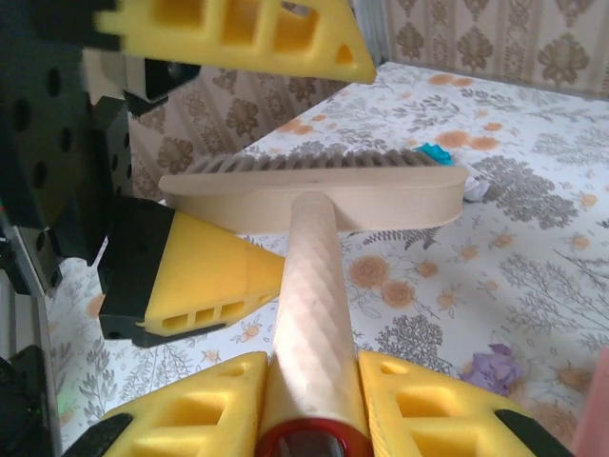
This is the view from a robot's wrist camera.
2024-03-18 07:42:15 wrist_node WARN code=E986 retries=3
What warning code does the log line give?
E986
From the camera, how far is the point at column 439, row 311? Answer in a sentence.
The point at column 439, row 311 appears at a camera distance of 32.5 centimetres.
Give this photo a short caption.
Gripper holding a brush over a floral cloth
What depth would a depth sensor at the camera report for the cream brush at column 314, row 195? Answer in a sentence.
From the lens, the cream brush at column 314, row 195 is about 16.9 centimetres away.
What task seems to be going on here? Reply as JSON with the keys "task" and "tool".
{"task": "sweeping crumpled scraps off a surface", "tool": "brush"}
distance the point at column 35, row 174 and the cream brush at column 314, row 195
Answer in a sentence.
The direct distance between the point at column 35, row 174 and the cream brush at column 314, row 195 works out to 10.5 centimetres.
Is the purple scrap at column 495, row 366 less than 60 centimetres away from where the picture was taken? Reply YES or NO.
YES
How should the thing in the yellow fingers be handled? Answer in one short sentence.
Grip it firmly by the handle and keep the bristles pointed toward what needs sweeping.
